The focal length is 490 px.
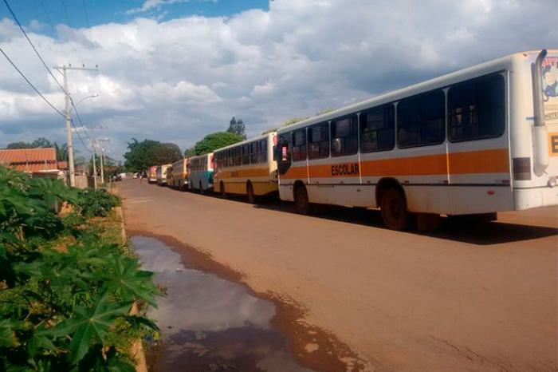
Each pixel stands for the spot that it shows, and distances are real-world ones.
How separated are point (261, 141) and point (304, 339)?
52.5 ft

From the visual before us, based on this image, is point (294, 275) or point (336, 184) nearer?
point (294, 275)

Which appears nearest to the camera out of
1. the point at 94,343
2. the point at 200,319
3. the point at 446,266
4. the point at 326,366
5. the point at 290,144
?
the point at 94,343

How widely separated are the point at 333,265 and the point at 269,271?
1014mm

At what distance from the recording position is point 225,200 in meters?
25.5

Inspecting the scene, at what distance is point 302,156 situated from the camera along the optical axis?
50.0 ft

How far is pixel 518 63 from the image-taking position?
7723mm

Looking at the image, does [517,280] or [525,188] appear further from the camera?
[525,188]

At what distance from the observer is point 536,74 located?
25.6 ft

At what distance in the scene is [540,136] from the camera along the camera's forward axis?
7754 millimetres

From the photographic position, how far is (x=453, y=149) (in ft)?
29.4

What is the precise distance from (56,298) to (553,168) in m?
7.73

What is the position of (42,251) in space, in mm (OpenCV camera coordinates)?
(-1268, 353, 2611)

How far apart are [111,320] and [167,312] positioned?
392 centimetres

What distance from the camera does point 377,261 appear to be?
7785 mm

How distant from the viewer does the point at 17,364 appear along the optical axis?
7.54 ft

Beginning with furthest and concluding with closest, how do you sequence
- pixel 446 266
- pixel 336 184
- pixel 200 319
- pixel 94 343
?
pixel 336 184 → pixel 446 266 → pixel 200 319 → pixel 94 343

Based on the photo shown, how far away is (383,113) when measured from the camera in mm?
10930

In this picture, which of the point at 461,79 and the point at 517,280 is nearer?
the point at 517,280

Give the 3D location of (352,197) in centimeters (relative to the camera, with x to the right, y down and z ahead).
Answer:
(188, 29, 1242)

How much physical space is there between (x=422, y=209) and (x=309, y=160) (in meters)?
5.43

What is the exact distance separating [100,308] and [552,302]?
490 centimetres

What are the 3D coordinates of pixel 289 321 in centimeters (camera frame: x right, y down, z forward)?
(12, 145, 521)
